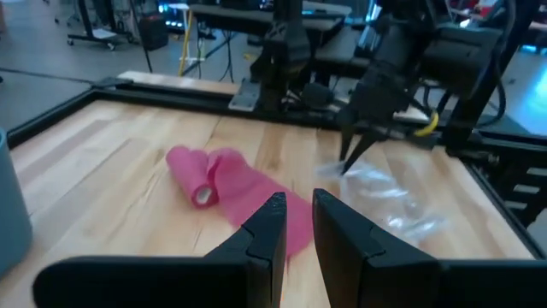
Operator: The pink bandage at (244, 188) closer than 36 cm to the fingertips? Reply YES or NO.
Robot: YES
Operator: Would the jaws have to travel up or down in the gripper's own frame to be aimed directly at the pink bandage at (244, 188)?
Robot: down
